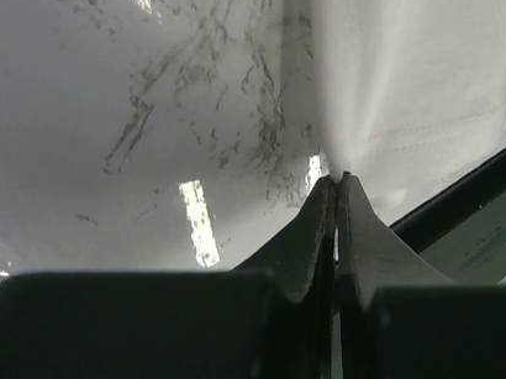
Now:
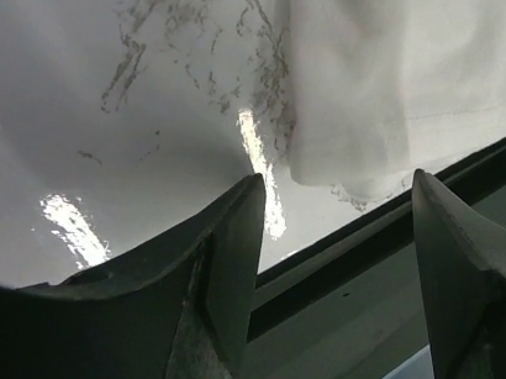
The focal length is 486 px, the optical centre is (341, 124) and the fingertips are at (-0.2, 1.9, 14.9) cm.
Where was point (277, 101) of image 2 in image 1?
[272, 154]
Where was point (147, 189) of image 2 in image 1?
[140, 247]
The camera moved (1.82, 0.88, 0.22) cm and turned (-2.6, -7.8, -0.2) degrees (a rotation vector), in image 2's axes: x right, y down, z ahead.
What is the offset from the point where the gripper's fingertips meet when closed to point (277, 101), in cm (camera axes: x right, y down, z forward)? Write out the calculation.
Match in image 1: (272, 154)
Lens distortion: small
With the camera's turn undone = (272, 154) rotated by (2.6, 7.8, 0.2) degrees = (339, 132)
Parallax in x = 339 - 277 = 62 px
Pixels from centre = 339 - 341 = -2 px
Depth = (focal length * move right - pixels from centre * move ahead) / parallax = (486 * 1.82 - (-2) * 0.22) / 62 = (884.52 - (-0.44)) / 62 = 884.96 / 62 = 14.3 cm
Right of the camera = (x - centre x) * depth / focal length = (277 - 341) * 14.3 / 486 = -1.9 cm
Down from the camera = (y - centre y) * depth / focal length = (101 - 124) * 14.3 / 486 = -0.7 cm
From the fingertips = (right, down, depth) - fingertips = (-1.9, -0.7, 14.3) - (-0.2, 1.9, 14.9) = (-1.7, -2.6, -0.6) cm
Between the fingers? no
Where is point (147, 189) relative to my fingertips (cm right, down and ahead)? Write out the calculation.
Match in image 1: (140, 247)
Lens distortion: small
With the camera's turn undone = (140, 247) rotated by (2.6, 7.8, 0.2) degrees = (215, 218)
Parallax in x = 215 - 147 = 68 px
Pixels from centre = 215 - 341 = -126 px
Depth = (focal length * move right - pixels from centre * move ahead) / parallax = (486 * 1.82 - (-126) * 0.22) / 68 = (884.52 - (-27.72)) / 68 = 912.24 / 68 = 13.4 cm
Right of the camera = (x - centre x) * depth / focal length = (147 - 341) * 13.4 / 486 = -5.3 cm
Down from the camera = (y - centre y) * depth / focal length = (189 - 124) * 13.4 / 486 = 1.8 cm
From the fingertips = (right, down, depth) - fingertips = (-5.3, 1.8, 13.4) - (-0.2, 1.9, 14.9) = (-5.1, -0.1, -1.5) cm
Between the fingers? no
